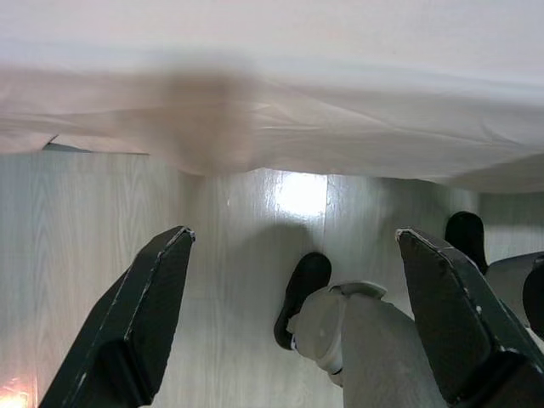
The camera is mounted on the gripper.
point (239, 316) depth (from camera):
65.2 cm.
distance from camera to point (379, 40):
18.9 cm.
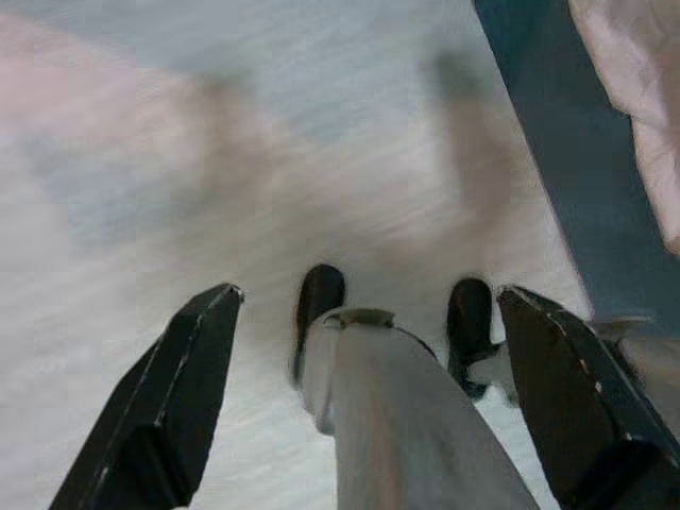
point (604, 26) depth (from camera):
46.9 cm.
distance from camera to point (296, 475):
62.5 cm.
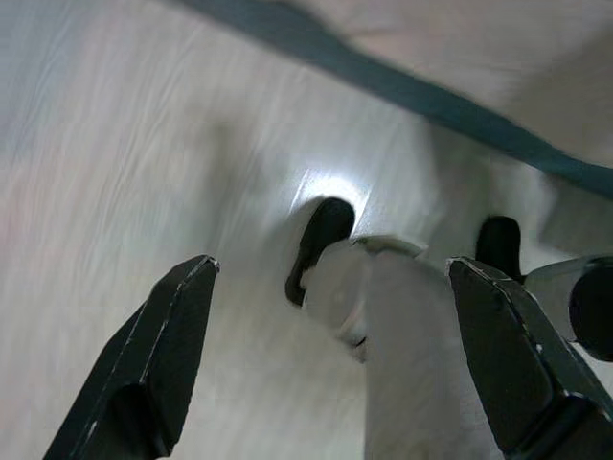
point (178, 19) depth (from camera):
59.1 cm.
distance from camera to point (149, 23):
58.8 cm.
